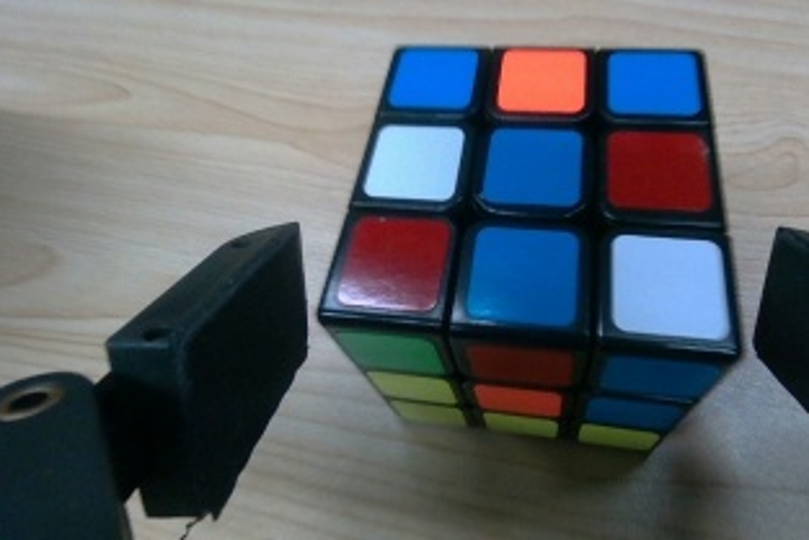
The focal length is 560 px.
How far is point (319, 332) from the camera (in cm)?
13.7
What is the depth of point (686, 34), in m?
0.18
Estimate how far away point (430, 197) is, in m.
0.09
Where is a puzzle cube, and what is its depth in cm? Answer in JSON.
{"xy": [531, 306], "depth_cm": 7.5}
